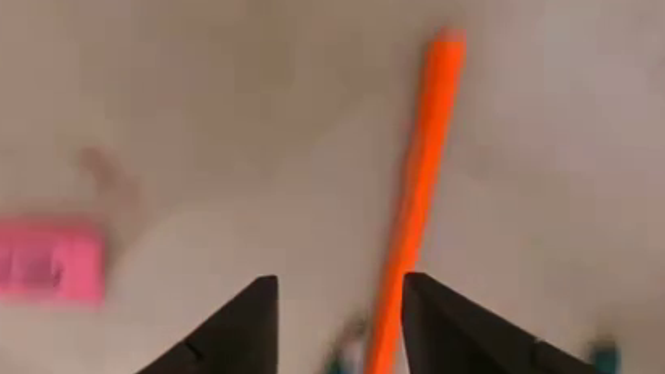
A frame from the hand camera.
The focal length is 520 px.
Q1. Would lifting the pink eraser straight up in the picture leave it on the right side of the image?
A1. no

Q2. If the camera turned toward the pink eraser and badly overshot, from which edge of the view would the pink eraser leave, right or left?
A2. right

